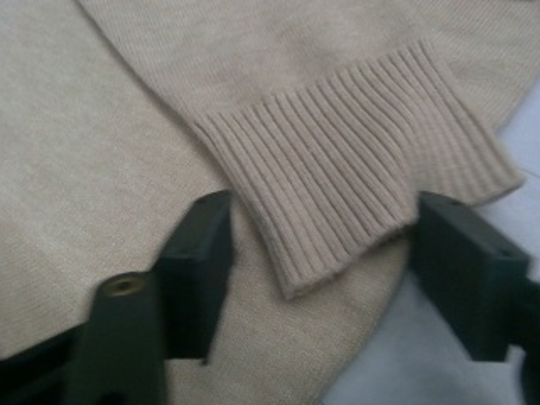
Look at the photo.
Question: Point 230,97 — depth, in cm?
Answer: Estimated at 13.6 centimetres.

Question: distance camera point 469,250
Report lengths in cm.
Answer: Somewhere near 6.8 centimetres.

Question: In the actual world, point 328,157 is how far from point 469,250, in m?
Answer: Looks like 0.059 metres.

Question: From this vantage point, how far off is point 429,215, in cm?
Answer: Approximately 8.4 centimetres.

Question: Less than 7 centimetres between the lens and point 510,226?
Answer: no

